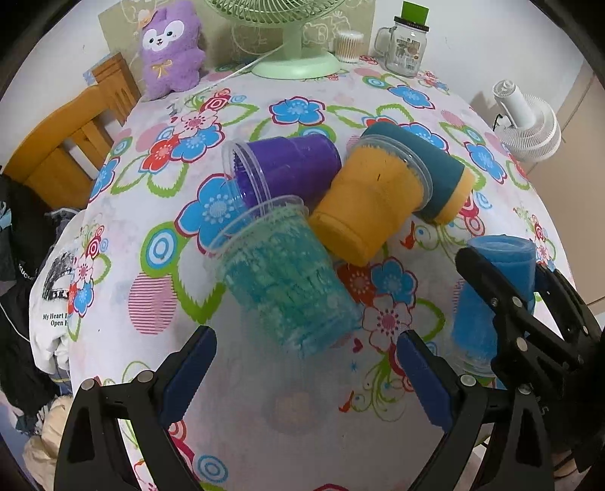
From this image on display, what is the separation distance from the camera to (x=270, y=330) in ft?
0.416

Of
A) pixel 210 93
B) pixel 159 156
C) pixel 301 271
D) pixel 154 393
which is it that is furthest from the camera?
pixel 210 93

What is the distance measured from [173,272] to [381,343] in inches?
7.22

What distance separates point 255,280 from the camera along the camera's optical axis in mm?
117

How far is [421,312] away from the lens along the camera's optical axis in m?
0.171

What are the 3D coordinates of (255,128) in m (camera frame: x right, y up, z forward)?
(-0.062, 0.169, 0.252)

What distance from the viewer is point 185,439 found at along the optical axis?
0.129 meters

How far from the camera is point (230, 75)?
1.036 ft

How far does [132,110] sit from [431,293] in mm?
602

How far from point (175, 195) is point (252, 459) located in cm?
25.9

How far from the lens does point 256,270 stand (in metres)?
0.116

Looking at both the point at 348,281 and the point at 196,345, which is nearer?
the point at 196,345

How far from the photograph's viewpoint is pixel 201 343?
3.79 inches

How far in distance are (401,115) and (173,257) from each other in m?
0.350

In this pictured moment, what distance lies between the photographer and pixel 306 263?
4.77 inches

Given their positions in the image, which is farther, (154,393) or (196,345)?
(196,345)

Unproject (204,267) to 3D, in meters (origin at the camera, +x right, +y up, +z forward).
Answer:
(-0.085, -0.004, 0.185)

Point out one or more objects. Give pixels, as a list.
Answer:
- white shirt (53,298)
